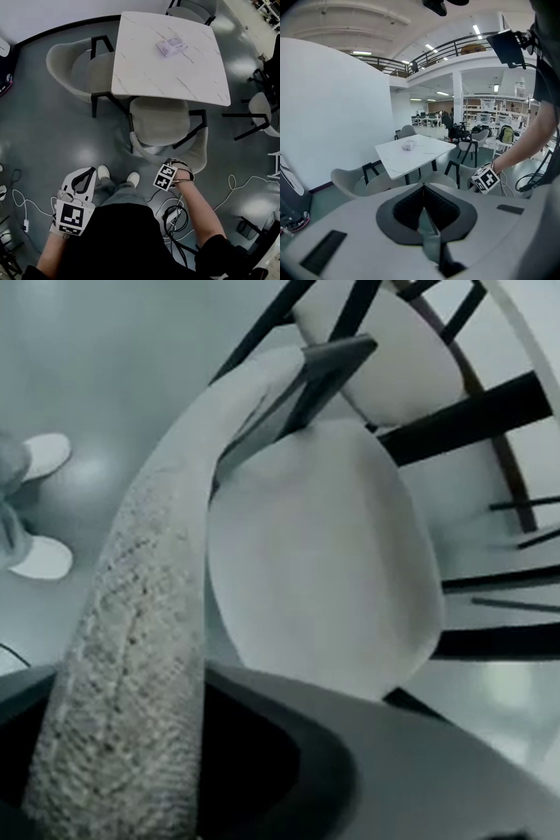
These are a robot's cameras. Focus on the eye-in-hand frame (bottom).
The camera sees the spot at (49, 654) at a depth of 23 in.
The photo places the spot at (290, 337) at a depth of 39 in.
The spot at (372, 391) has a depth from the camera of 21 in.
